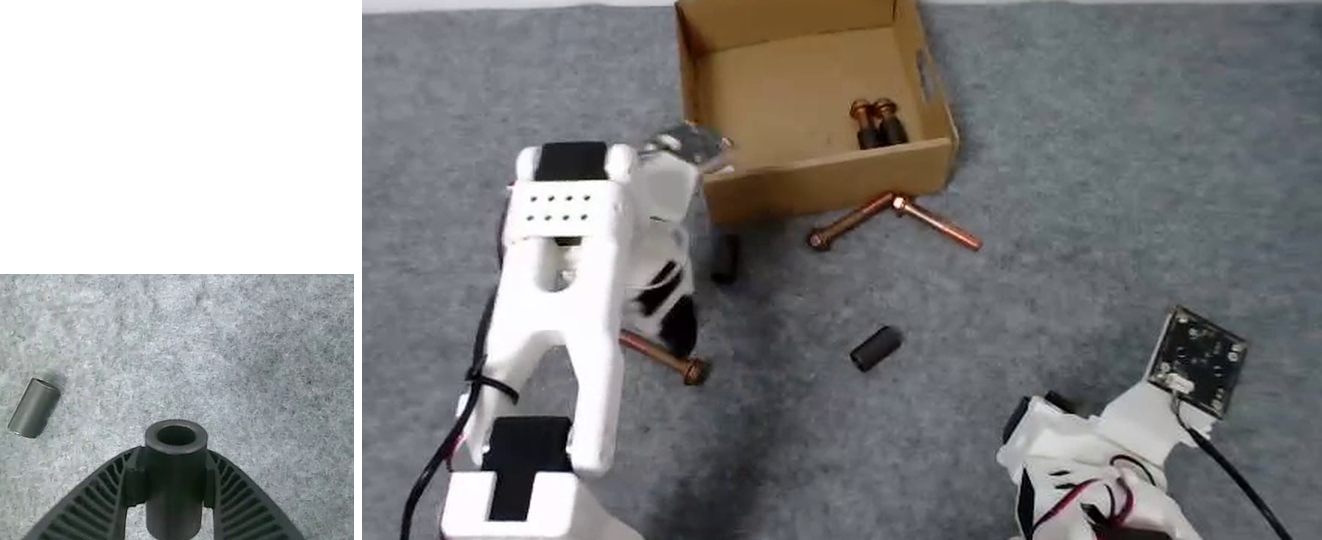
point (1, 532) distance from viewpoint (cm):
25.2
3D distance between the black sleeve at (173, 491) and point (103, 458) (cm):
12.1
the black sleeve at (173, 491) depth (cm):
12.0
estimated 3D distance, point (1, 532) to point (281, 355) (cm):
20.7
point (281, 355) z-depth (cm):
20.8
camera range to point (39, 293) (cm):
25.9
